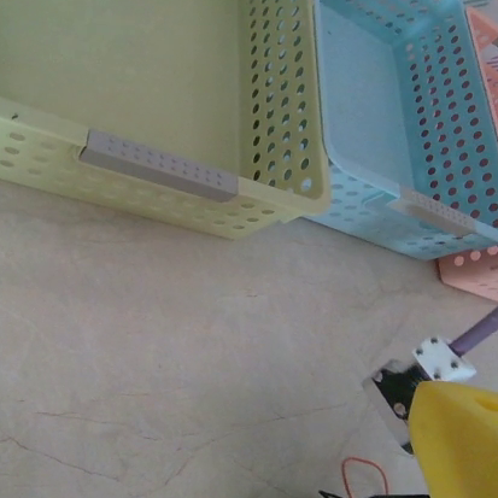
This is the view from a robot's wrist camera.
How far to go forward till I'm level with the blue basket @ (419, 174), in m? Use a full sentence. Along the tool axis, the blue basket @ (419, 174) sits beyond the tool tip by 0.371m.
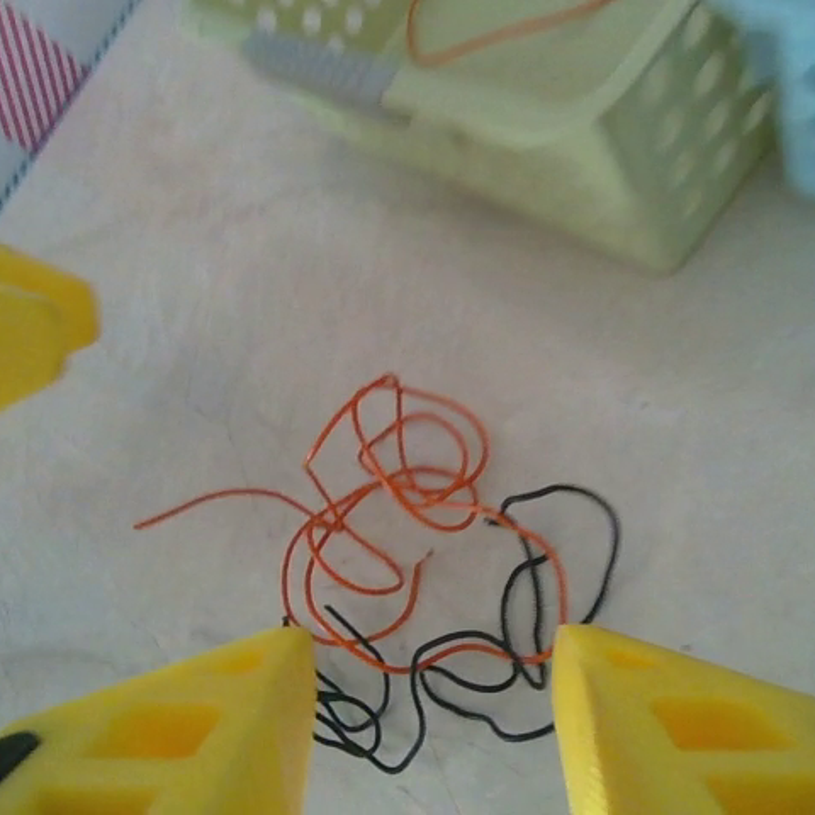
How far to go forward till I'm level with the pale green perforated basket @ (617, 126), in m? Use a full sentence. Along the tool axis, the pale green perforated basket @ (617, 126) sits beyond the tool tip by 0.084m.
